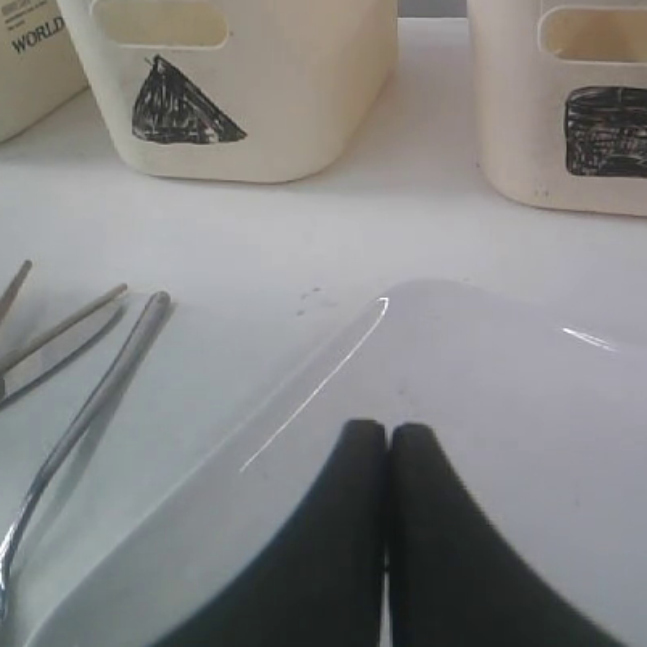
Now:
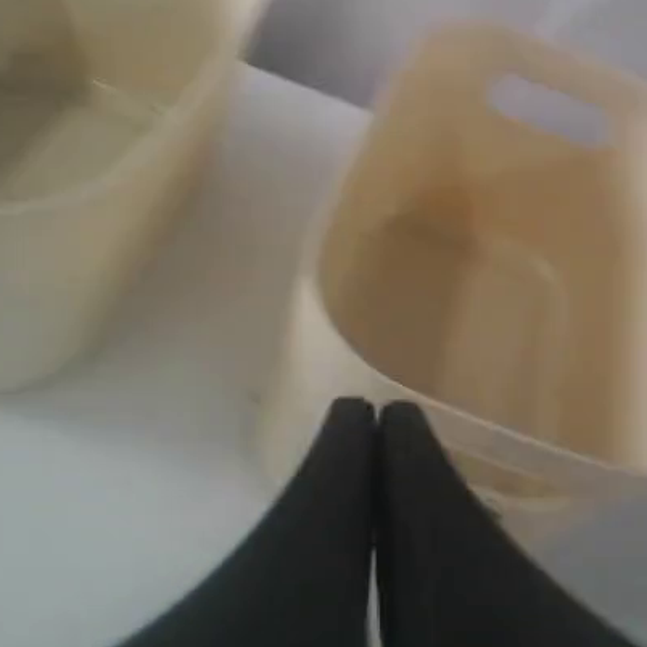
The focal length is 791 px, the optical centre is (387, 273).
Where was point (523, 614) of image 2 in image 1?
on the gripper
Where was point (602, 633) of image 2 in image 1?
on the gripper
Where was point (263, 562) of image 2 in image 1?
on the gripper
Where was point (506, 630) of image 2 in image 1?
on the gripper
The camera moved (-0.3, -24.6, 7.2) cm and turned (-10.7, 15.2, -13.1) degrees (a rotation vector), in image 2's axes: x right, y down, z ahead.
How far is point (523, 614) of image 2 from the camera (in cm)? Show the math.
Same point in image 1: it moves with the camera, so can't triangulate
Estimated depth: about 6.5 cm
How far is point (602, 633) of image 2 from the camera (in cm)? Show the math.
Same point in image 1: it moves with the camera, so can't triangulate
Estimated depth: about 6.2 cm
